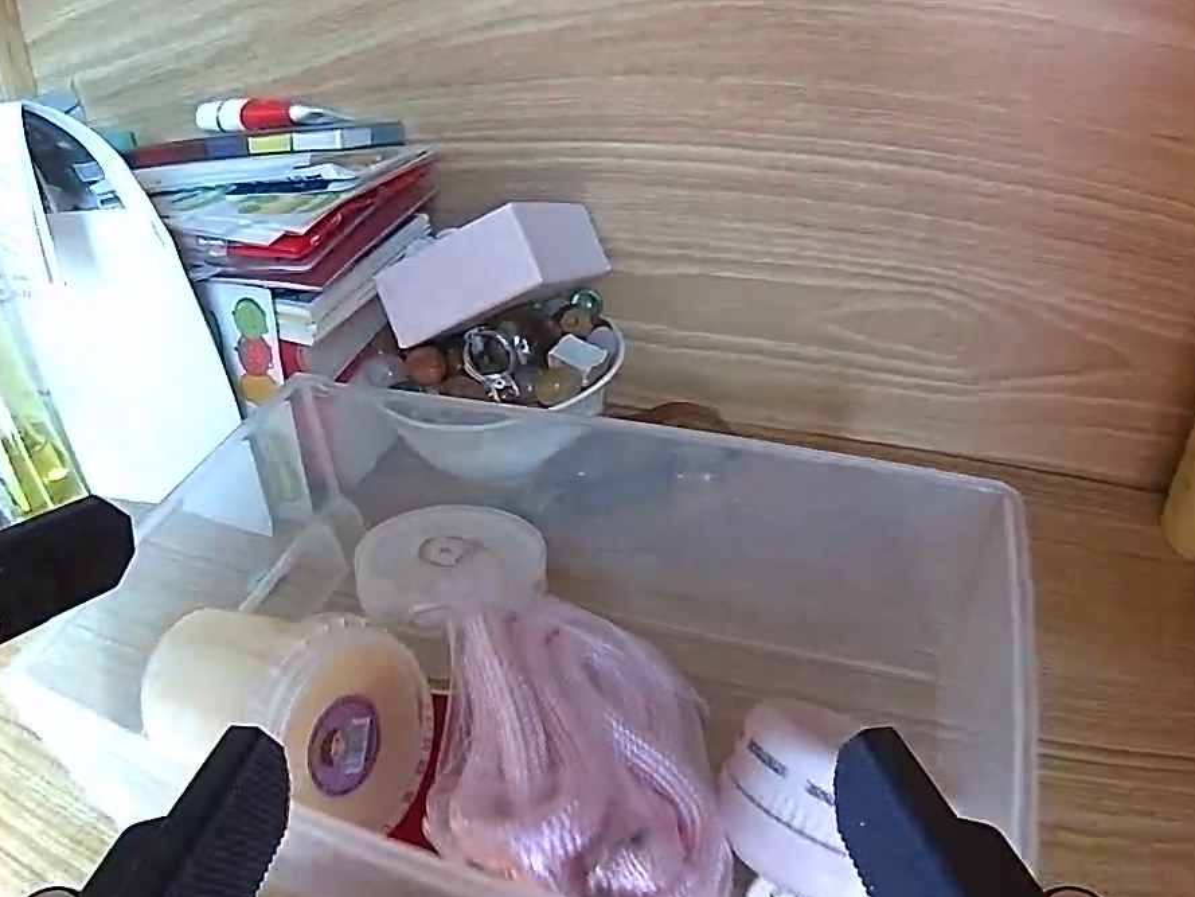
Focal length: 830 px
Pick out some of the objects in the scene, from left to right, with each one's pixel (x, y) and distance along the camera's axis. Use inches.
- white bowl: [469, 440]; 11.5 in
- pink box: [516, 252]; 11.7 in

